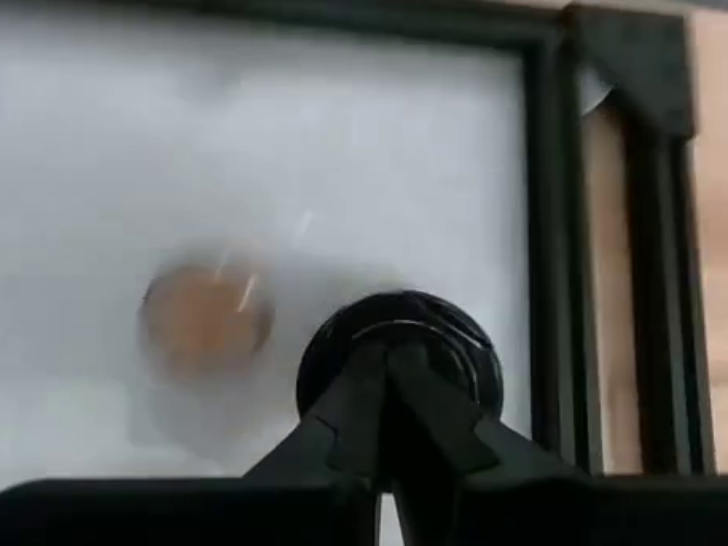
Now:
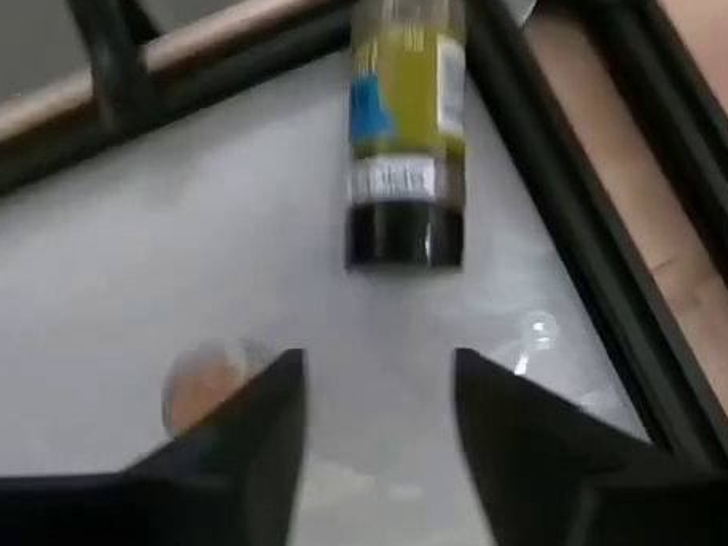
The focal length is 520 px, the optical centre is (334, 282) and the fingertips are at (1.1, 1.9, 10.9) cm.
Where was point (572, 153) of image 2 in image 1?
[580, 236]
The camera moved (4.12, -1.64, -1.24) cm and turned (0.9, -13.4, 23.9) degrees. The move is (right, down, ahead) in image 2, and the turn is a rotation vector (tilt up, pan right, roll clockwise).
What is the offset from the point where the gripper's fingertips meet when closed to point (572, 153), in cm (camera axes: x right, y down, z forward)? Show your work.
In image 1: (580, 236)
Lens distortion: small
With the camera's turn undone = (580, 236) rotated by (-0.9, 13.4, -23.9) degrees = (699, 101)
Parallax in x = 699 - 572 = 127 px
Pixels from centre = 699 - 334 = 365 px
Depth = (focal length · move right - pixels from centre · move ahead) / parallax = (520 · 4.12 - 365 · (-1.24)) / 127 = (2142.4 - (-452.6)) / 127 = 2595 / 127 = 20.4 cm
Right of the camera = (x - centre x) · depth / focal length = (572 - 334) · 20.4 / 520 = 9.3 cm
Down from the camera = (y - centre y) · depth / focal length = (153 - 282) · 20.4 / 520 = -5.1 cm
From the fingertips = (right, down, depth) - fingertips = (9.3, -5.1, 20.4) - (1.1, 1.9, 10.9) = (8.2, -7.0, 9.5) cm
Is that point where the fingertips would close? no
